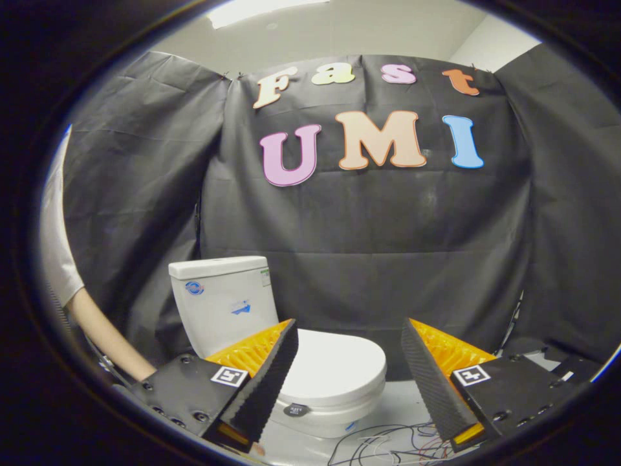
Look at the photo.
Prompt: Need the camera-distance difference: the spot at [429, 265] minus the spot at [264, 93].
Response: -18.3 cm.

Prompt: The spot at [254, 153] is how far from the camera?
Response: 93.8 cm.

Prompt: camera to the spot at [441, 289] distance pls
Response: 69.3 cm.

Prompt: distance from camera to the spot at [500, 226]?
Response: 60.8 cm.

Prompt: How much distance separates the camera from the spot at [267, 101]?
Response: 89.3 cm.

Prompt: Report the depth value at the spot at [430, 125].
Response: 66.8 cm.

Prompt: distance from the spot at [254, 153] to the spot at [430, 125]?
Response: 80.3 cm.

